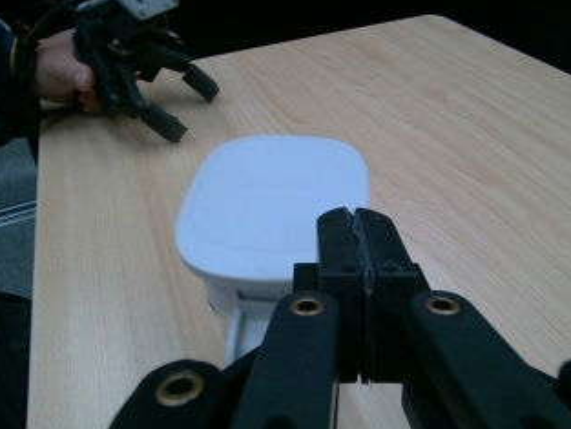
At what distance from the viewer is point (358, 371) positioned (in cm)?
8.2

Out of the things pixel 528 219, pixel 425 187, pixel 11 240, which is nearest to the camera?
pixel 528 219

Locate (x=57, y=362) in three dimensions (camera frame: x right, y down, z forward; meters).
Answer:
(-0.134, 0.087, 0.245)

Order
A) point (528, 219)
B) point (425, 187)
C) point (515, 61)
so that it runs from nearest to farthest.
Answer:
point (528, 219) → point (425, 187) → point (515, 61)

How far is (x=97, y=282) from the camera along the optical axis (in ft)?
0.940

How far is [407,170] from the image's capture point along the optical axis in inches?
13.97

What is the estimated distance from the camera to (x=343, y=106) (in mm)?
442

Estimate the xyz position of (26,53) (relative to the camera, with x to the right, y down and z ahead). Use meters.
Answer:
(-0.254, -0.159, 0.411)

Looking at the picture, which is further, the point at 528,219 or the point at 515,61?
the point at 515,61

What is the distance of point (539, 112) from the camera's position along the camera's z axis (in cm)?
41.5

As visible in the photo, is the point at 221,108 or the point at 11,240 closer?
the point at 221,108

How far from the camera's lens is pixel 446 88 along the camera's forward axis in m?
0.461

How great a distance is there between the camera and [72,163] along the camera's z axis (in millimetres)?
391

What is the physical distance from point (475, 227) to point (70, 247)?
0.311 meters

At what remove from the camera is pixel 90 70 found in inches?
15.63

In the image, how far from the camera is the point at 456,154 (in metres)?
0.368

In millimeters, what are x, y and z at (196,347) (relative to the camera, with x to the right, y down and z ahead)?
(-53, 80, 244)

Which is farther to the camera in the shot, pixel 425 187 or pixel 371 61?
pixel 371 61

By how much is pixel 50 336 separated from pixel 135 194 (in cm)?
13.4

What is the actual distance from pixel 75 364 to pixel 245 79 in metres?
0.372

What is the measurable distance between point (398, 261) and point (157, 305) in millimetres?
222

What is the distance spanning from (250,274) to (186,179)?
250 mm
